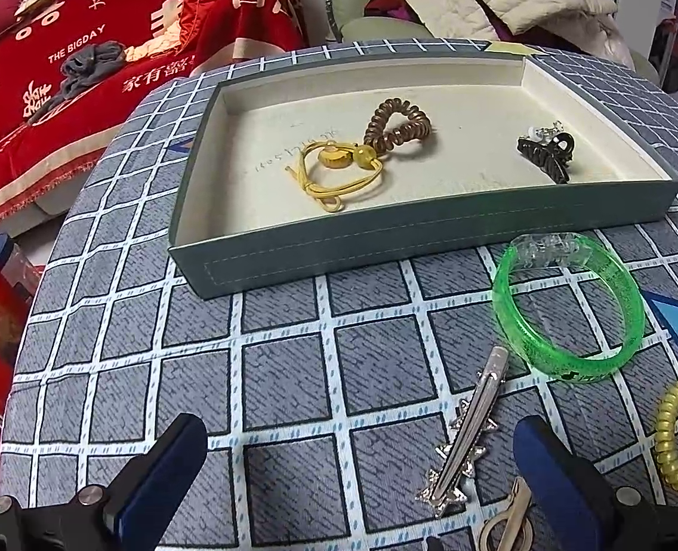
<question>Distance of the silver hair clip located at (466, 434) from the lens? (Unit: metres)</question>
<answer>The silver hair clip located at (466, 434) has a depth from the camera of 0.109 m.</answer>
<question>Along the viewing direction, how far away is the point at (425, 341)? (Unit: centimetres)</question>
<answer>The estimated depth of the point at (425, 341) from the camera is 14.1 cm.</answer>
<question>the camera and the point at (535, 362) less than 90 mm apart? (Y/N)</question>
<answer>N</answer>
